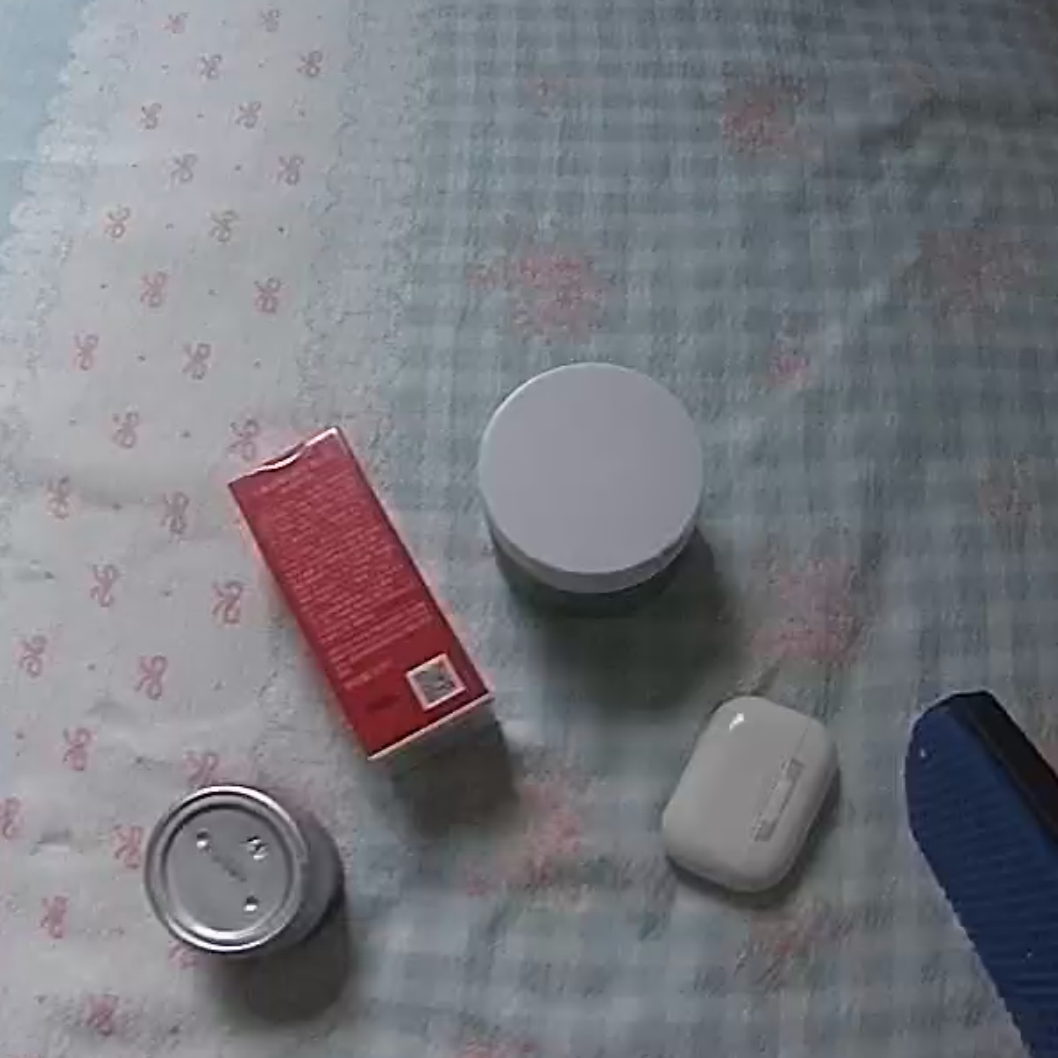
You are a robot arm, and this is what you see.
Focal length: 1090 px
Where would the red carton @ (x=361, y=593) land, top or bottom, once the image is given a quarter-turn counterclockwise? bottom
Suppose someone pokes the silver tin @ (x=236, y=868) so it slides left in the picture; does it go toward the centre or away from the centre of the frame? away from the centre
